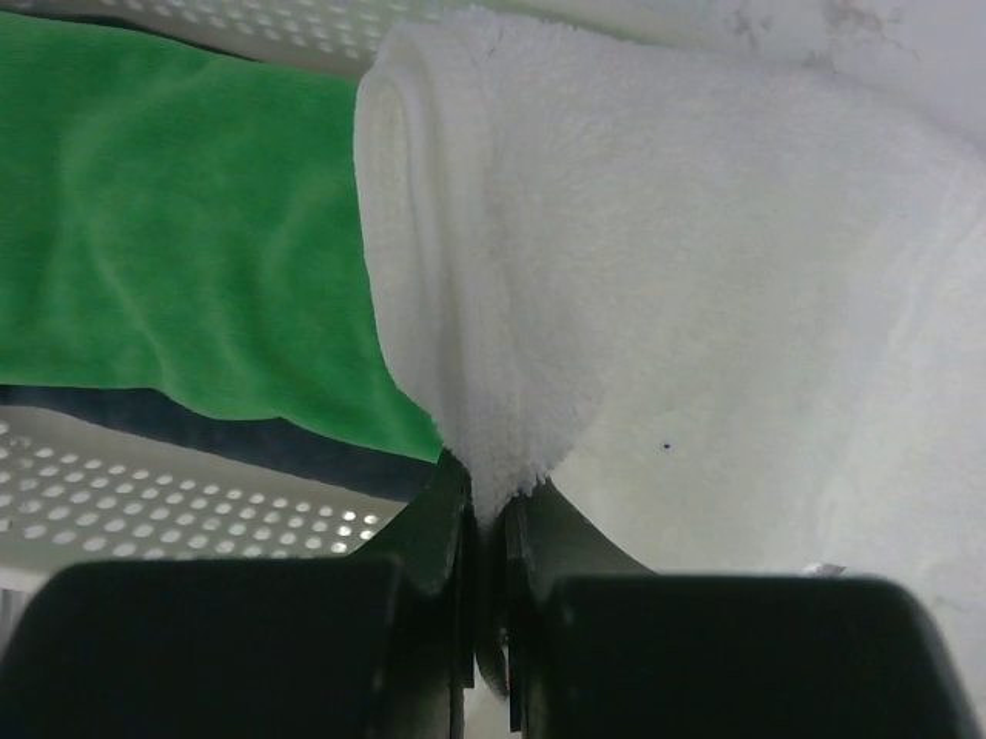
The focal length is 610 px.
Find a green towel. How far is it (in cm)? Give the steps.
Pixel: (182, 250)
Edge pixels: (188, 406), (249, 62)
Size in the image = √((249 − 188)² + (406 − 62)²) = 349 px
Actual size ≈ 14.2 cm
Depth = focal length × actual size ÷ size in the image = 610 × 14.2 ÷ 349 = 24.8 cm
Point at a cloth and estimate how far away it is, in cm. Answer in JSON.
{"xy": [275, 445], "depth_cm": 27.4}
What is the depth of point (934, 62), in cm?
27.9
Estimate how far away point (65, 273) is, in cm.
24.5
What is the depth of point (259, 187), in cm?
23.9
